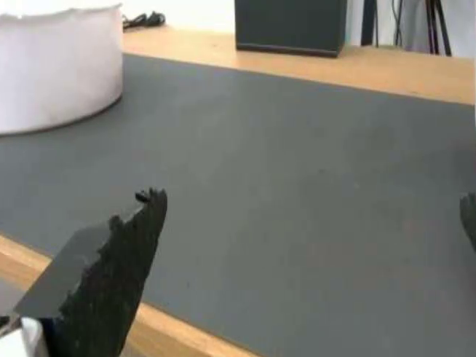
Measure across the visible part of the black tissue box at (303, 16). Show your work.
Physical size ≈ 20.8 cm
Opposite edges: (235, 13), (345, 18)
Apparent size = √((345 - 235)² + (18 - 13)²) = 110 px
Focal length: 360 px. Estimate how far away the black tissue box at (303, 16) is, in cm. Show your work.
Distance from the camera = focal length × physical size / apparent size = 360 × 20.8 / 110 = 68.1 cm
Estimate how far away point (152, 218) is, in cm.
11.7
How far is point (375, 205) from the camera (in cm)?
29.6
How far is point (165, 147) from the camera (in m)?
0.38
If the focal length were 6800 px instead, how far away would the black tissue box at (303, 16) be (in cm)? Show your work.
Distance from the camera = focal length × physical size / apparent size = 6800 × 20.8 / 110 = 1285.8 cm
